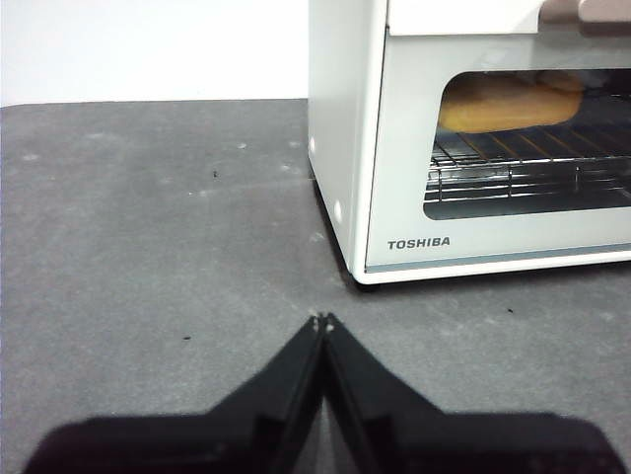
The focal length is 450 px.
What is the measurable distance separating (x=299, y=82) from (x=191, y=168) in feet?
0.971

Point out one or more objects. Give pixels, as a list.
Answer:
- wire rack [523, 168]

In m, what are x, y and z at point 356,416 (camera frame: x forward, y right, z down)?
(0.077, 0.006, 0.031)

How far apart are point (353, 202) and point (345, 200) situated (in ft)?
0.071

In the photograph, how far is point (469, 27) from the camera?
0.681 ft

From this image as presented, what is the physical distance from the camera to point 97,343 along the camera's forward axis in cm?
27.3

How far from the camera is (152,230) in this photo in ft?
1.247

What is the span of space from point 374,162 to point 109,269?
217 mm

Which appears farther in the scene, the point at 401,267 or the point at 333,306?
the point at 333,306

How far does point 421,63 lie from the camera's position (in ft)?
0.702

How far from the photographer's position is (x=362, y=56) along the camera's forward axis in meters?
0.221

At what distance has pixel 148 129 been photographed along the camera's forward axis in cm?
58.0

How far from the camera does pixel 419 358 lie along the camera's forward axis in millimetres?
269

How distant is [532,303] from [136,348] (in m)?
0.262

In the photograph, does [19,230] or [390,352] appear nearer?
[390,352]

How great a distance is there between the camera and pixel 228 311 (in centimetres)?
29.9

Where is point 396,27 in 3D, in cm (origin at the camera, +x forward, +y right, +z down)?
(20.2, 3.3, -9.5)
